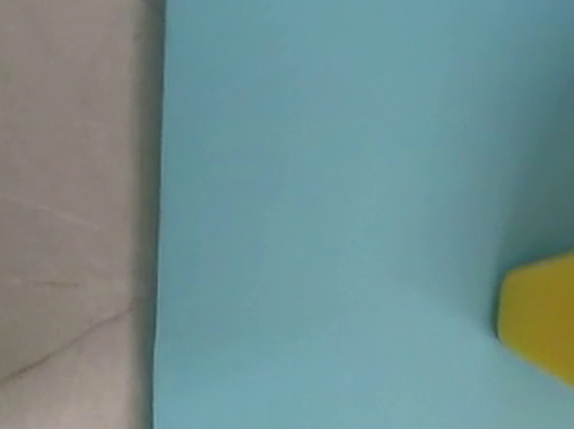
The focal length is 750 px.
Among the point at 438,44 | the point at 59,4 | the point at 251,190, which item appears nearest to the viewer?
the point at 59,4

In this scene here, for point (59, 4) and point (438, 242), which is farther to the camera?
point (438, 242)

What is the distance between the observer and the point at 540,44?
17.0cm

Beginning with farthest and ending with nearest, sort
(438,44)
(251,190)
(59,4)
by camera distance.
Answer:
(438,44) → (251,190) → (59,4)

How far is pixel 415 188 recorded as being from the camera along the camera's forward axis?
0.15 m

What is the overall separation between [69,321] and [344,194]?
0.06m

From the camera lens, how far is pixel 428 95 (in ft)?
0.51

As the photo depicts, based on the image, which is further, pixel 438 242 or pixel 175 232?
pixel 438 242

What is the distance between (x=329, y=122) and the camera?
144 millimetres

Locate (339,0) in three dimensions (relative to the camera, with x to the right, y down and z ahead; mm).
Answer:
(10, -39, 145)

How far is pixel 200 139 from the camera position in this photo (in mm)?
131

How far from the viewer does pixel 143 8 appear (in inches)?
4.89

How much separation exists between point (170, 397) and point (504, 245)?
81 millimetres

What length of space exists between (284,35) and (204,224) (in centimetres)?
3.8

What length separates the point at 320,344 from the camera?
143mm

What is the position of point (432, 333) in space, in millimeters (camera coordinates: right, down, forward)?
(30, 25, 156)

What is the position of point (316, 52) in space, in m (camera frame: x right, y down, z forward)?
(0.005, -0.030, 0.143)

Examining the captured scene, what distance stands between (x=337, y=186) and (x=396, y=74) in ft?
0.08

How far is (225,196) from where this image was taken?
0.437 feet

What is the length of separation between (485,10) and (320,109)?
0.151ft

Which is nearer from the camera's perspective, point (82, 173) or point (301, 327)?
point (82, 173)

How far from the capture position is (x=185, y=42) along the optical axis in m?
0.13
